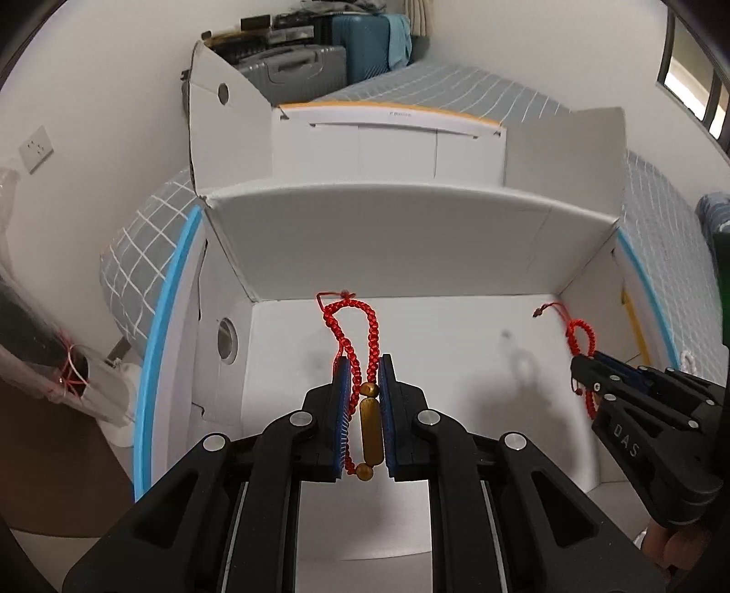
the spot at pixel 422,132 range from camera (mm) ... 332
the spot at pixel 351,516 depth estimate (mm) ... 157
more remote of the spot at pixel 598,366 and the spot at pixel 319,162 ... spot at pixel 319,162
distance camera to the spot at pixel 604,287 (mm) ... 191
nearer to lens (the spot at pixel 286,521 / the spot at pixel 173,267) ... spot at pixel 286,521
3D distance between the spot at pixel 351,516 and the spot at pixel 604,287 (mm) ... 290
